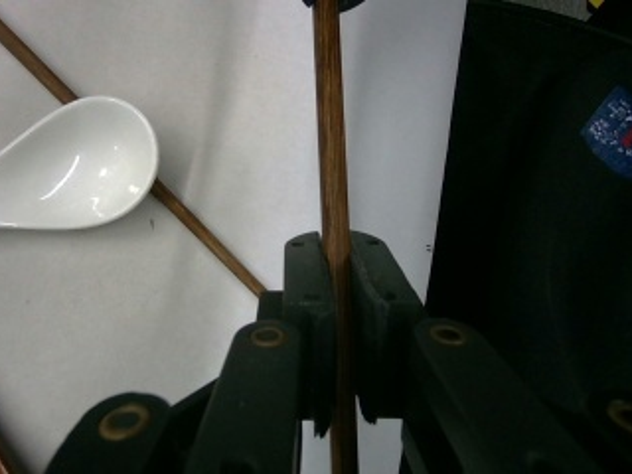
How far is the white ceramic spoon at (64, 168) from me, looking through this camera? Report lengths in cm.
Answer: 14.2
How far is the point at (279, 50) from me, looking through this camera? Report lengths in cm.
Answer: 17.6
How far is the point at (498, 74) from me, looking through this camera? Report lengths in cm.
Answer: 24.9
How far is the point at (131, 119) from me, looking through this camera? Report lengths in cm.
Answer: 14.0
How far is the point at (214, 220) from me, looking through this camera? Report lengths in cm.
Answer: 16.1
How far is the point at (405, 38) from me, looking through this camera? Report lengths in cm.
Answer: 18.6
How much distance separates the camera from the point at (14, 281)? Report lengths in cm.
Answer: 14.6
